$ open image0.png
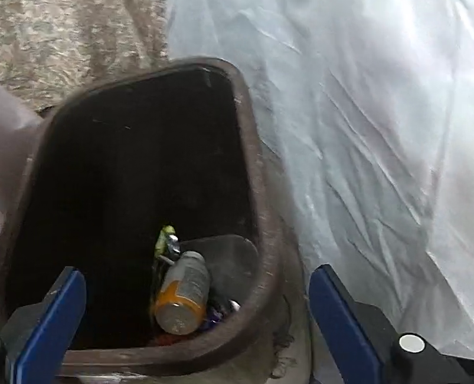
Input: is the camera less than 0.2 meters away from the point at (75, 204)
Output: No
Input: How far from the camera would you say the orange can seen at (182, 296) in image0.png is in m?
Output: 0.404 meters
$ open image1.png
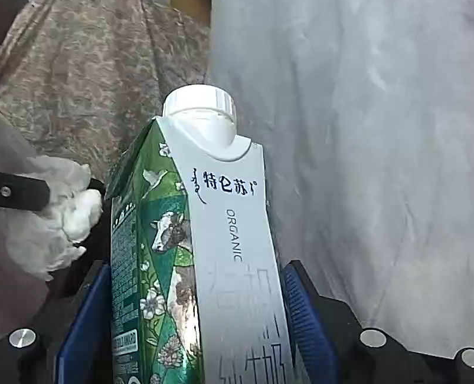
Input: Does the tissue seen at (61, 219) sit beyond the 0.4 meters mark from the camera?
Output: No
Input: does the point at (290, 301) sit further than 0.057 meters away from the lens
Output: Yes
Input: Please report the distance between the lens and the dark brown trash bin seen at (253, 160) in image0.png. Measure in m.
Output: 0.248 meters
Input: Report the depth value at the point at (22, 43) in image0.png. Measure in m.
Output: 0.652 meters
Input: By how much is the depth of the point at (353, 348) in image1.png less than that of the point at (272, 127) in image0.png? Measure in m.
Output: 0.339 meters
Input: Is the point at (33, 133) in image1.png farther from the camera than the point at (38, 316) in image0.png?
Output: Yes
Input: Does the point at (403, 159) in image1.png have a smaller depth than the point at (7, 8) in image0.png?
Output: Yes
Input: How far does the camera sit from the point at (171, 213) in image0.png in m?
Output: 0.513 meters
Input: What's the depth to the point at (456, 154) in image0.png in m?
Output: 0.151 meters
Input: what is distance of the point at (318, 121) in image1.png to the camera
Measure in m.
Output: 0.337 meters
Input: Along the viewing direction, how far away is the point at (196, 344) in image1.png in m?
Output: 0.086 meters
